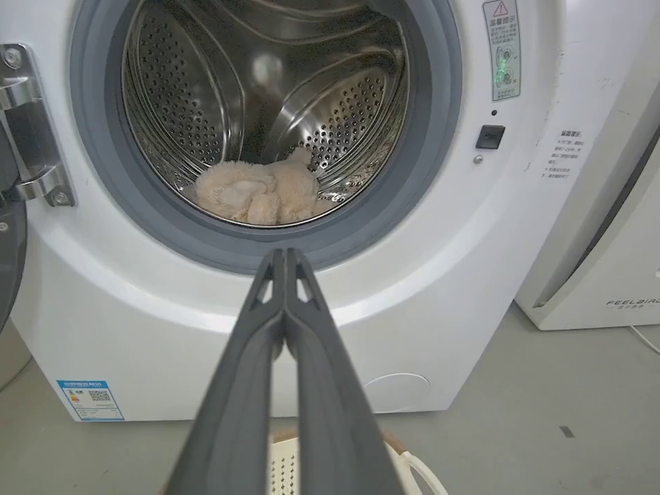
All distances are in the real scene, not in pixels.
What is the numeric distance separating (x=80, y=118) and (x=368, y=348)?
412mm

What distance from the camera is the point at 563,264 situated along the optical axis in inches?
28.88

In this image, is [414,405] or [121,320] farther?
[414,405]

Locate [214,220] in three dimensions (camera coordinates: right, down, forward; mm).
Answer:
(-151, -35, 423)

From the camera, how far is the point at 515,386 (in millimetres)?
687

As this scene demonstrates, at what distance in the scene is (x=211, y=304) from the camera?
0.403 metres

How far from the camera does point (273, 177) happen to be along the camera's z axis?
18.80 inches

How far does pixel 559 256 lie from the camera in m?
0.729

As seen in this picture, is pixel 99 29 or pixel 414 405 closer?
pixel 99 29

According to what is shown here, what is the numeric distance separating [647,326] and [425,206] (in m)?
0.845

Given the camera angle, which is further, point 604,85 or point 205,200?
point 205,200

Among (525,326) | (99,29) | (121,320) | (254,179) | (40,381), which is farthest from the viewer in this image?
(525,326)

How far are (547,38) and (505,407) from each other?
606 millimetres

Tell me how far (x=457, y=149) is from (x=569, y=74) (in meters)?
0.103

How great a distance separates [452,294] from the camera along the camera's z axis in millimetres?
421

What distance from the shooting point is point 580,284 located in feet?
2.310

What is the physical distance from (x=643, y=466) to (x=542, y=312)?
303mm

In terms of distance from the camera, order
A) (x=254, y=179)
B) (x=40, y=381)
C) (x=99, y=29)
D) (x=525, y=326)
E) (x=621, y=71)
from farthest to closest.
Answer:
(x=525, y=326)
(x=40, y=381)
(x=254, y=179)
(x=621, y=71)
(x=99, y=29)

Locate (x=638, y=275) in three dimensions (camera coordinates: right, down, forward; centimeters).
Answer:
(60.9, 5.5, 70.9)

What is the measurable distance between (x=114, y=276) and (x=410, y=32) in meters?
0.381

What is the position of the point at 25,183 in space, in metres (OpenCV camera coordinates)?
(-0.255, -0.053, 0.248)

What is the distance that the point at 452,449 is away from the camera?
0.568 meters

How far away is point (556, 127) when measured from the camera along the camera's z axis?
1.036 ft
